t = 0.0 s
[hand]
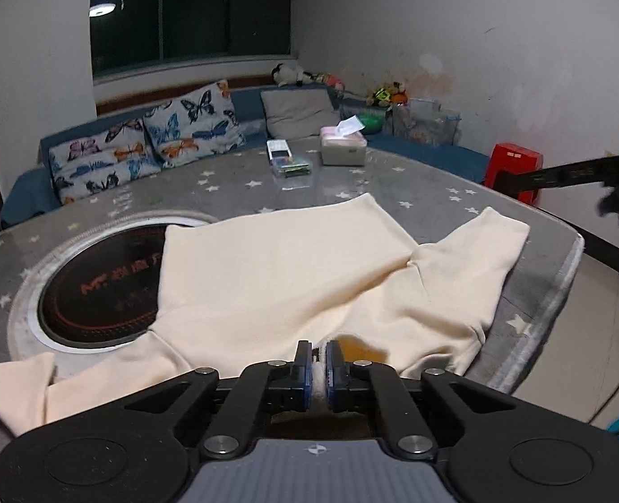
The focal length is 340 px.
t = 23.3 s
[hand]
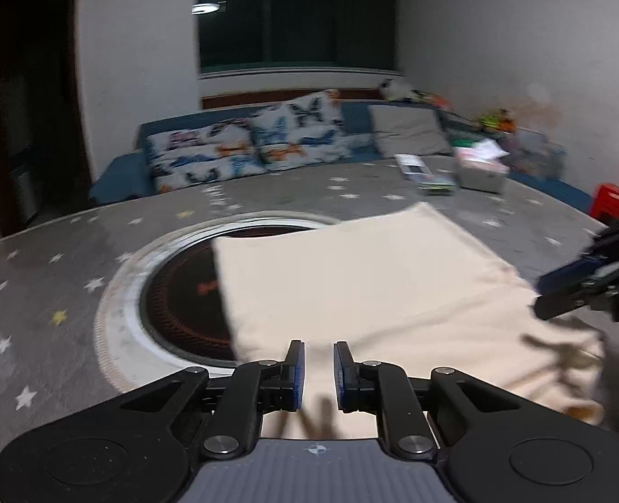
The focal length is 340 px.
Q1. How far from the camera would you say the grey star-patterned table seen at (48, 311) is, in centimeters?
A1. Approximately 26.8cm

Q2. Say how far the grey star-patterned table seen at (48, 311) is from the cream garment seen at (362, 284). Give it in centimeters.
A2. Approximately 32.8cm

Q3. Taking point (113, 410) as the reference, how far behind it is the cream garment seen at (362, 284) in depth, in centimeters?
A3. Approximately 23.5cm

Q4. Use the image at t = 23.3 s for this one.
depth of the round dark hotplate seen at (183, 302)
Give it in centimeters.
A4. Approximately 29.3cm

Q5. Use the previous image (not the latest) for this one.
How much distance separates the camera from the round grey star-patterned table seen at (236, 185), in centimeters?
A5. Approximately 46.7cm

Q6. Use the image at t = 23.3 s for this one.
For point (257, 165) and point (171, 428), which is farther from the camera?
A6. Point (257, 165)

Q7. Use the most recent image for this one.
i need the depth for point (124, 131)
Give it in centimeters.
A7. Approximately 177.7cm

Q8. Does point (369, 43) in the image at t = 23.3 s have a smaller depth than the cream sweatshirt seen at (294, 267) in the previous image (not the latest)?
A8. No

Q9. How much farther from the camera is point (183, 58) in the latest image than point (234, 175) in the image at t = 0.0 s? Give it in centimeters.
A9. 123.7cm

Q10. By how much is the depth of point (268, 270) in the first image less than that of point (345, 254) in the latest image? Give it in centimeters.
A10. 7.1cm

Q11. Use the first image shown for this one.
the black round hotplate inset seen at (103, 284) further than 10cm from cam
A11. Yes

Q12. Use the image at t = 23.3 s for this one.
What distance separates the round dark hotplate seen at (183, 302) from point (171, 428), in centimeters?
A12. Approximately 24.9cm

